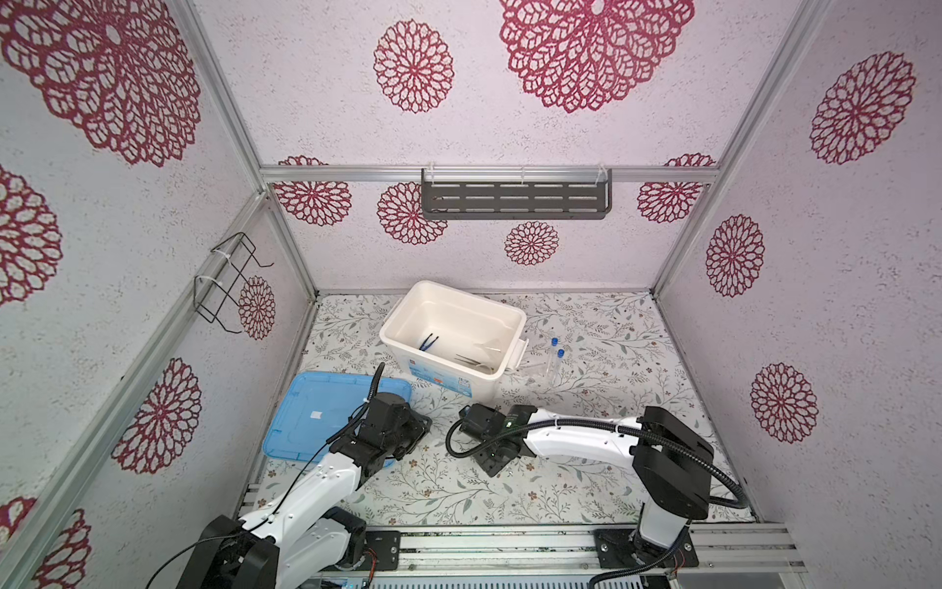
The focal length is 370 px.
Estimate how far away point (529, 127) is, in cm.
87.9
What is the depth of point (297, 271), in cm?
118.2
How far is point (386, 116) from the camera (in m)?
0.859
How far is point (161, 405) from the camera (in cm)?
67.0
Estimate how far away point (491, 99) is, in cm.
83.3
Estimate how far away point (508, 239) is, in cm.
113.8
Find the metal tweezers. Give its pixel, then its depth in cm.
(459, 357), 106.4 cm
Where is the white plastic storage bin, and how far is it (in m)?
(438, 334), 1.118 m
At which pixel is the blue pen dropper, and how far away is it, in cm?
(422, 347), 108.5 cm
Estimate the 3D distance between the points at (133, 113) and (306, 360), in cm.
65.6
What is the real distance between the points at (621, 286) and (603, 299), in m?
0.109
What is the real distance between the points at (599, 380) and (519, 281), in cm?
44.2
